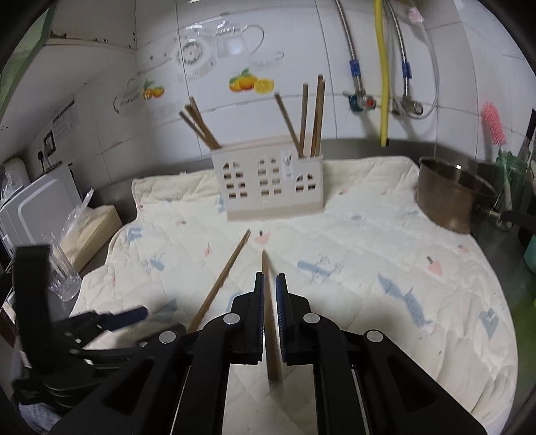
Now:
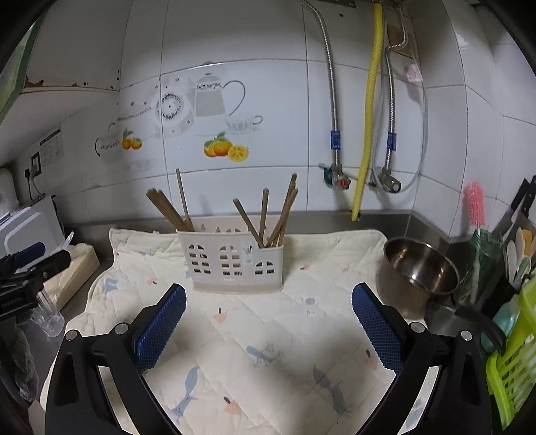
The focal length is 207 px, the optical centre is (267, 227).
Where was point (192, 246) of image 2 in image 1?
[226, 165]
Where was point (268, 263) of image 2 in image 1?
[309, 177]
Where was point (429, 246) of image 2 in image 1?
[459, 168]
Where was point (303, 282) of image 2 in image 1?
[345, 204]
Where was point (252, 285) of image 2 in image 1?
[293, 206]
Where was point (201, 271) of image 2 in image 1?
[237, 195]
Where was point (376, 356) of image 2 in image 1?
[439, 262]
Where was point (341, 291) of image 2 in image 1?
[386, 208]
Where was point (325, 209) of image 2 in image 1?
[354, 137]
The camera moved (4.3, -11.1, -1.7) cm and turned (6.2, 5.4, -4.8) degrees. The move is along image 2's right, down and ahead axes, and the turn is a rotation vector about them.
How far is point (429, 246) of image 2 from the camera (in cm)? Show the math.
Match in image 1: (459, 168)
Lens distortion: too large to triangulate
Estimated depth ≈ 37.2 cm
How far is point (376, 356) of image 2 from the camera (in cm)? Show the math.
Match in image 1: (439, 262)
Lens distortion: too large to triangulate
Estimated depth ≈ 24.6 cm
